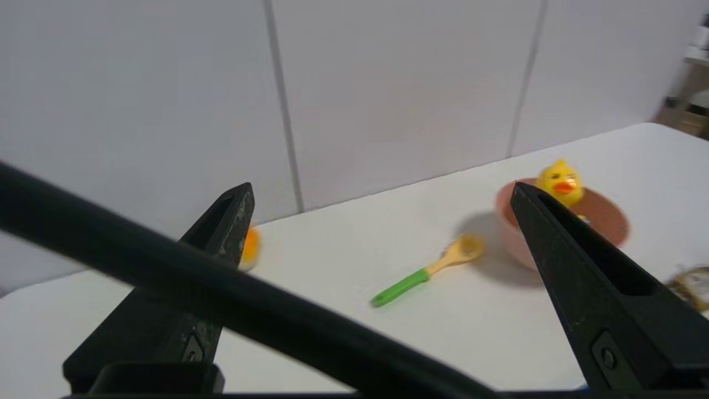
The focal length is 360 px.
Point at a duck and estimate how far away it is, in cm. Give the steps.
Position in the image: (560, 183)
Endpoints: (545, 169), (582, 197)
Span in the image = sqrt((582 - 545)**2 + (197 - 169)**2) = 46 px
True span ~ 5.3 cm
Distance = focal length * true span / span in the image = 360 * 5.3 / 46 = 41.5 cm
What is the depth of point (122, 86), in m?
0.40
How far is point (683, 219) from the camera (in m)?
0.51
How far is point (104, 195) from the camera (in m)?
0.45
